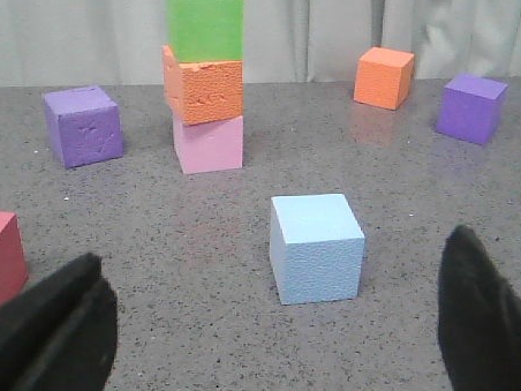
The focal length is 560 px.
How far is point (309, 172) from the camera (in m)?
0.60
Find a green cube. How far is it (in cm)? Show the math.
Pixel: (203, 8)
Edge pixels: (167, 21), (242, 21)
Size in pixels = 242 − 167 = 75 px
True size ≈ 6.7 cm
Depth = focal length × true size / size in pixels = 560 × 6.7 / 75 = 50.0 cm
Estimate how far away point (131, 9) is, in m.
0.73
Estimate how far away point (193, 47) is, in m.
0.51
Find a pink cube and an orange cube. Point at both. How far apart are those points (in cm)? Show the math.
Pink cube: pixel (209, 147), depth ≈ 57.0 cm
Orange cube: pixel (385, 68), depth ≈ 72.6 cm
Offset in the image plane ≈ 23.1 cm
Depth offset = 72.6 − 57.0 = 15.6 cm
Straight-line distance = √(offset in the image plane² + depth offset²) = √(23.1² + 15.6²) = 27.9 cm
